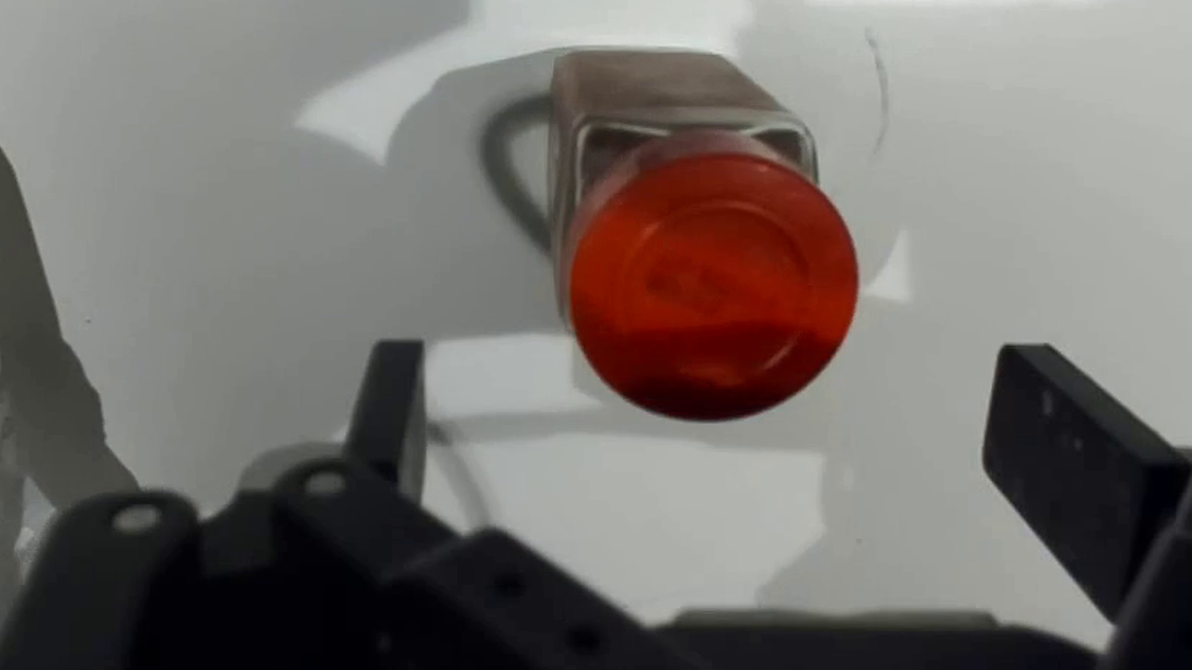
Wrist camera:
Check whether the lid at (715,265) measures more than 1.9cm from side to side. yep
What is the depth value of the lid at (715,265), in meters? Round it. 0.16m
